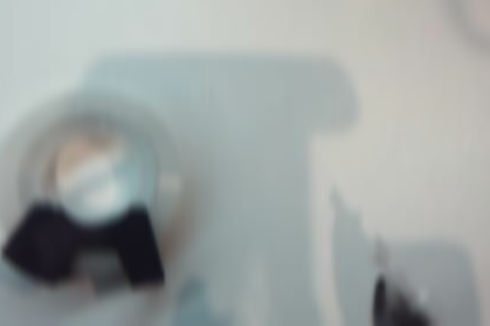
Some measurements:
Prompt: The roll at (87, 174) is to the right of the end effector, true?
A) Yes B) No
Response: B

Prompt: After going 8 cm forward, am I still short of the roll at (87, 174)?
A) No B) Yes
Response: A

